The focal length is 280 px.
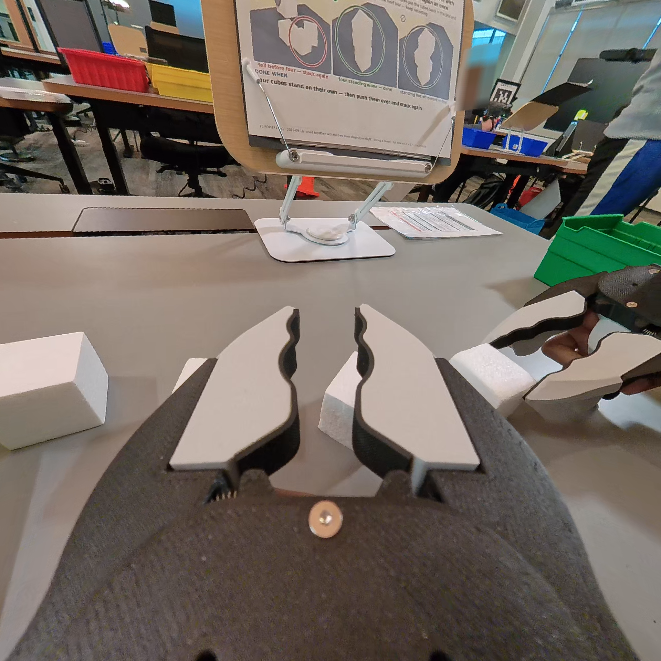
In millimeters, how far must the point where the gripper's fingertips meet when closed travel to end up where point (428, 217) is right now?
660

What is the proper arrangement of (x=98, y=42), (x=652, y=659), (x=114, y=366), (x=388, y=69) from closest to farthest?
1. (x=652, y=659)
2. (x=114, y=366)
3. (x=388, y=69)
4. (x=98, y=42)

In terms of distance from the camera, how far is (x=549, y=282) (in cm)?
48.2

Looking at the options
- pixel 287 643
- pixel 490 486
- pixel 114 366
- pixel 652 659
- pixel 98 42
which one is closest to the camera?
pixel 287 643

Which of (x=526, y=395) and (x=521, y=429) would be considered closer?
(x=526, y=395)

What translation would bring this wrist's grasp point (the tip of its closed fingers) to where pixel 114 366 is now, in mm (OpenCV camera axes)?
(-182, 40, 91)

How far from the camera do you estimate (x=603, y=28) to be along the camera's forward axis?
16.073 feet

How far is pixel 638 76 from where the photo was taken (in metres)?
4.14

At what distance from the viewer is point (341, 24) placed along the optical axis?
0.998 ft

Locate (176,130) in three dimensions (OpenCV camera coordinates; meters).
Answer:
(-0.823, -1.071, 1.484)

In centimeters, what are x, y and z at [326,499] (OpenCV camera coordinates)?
(-0.1, 3.2, 5.3)

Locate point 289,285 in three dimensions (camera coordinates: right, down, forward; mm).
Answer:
(-55, -60, 370)

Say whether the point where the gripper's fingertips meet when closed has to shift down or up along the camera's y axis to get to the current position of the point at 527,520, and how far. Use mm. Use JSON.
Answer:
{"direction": "down", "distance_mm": 46}

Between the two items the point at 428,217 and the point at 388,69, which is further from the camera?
the point at 428,217

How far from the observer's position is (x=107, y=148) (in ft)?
4.81

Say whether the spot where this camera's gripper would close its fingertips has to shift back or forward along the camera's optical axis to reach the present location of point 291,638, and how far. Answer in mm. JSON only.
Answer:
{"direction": "back", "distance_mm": 106}

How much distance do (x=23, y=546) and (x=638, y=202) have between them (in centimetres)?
229.0

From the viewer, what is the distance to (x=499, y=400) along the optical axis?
0.20 m

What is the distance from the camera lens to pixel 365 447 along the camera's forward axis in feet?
0.24

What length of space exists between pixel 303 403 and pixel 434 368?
0.17 metres

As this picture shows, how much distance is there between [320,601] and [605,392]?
24.6 centimetres

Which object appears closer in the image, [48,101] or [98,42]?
[48,101]

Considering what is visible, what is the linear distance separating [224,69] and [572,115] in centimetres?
715.7

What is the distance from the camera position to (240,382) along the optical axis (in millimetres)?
85

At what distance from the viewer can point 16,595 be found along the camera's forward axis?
132mm

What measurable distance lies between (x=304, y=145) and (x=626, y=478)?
441 millimetres

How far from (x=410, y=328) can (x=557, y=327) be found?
13.8 cm
